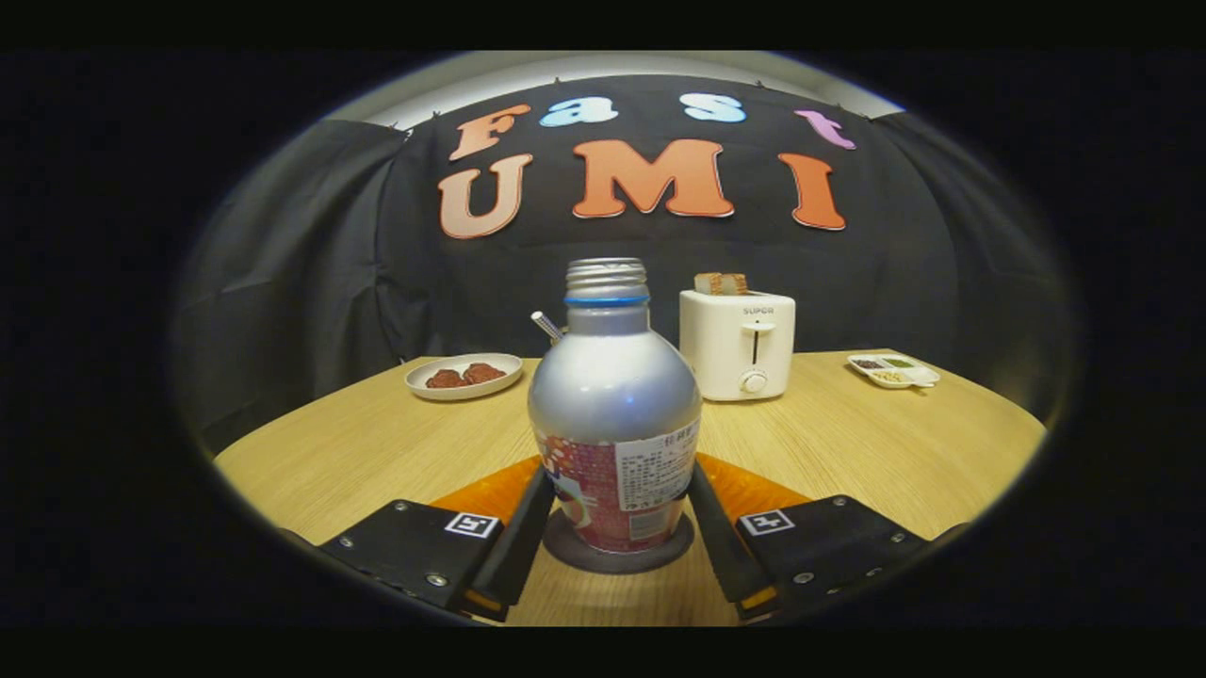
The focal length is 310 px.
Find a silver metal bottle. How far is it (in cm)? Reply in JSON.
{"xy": [613, 394], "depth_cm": 9.6}
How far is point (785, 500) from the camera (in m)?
0.089
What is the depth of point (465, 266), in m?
0.873
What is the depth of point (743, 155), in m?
0.562
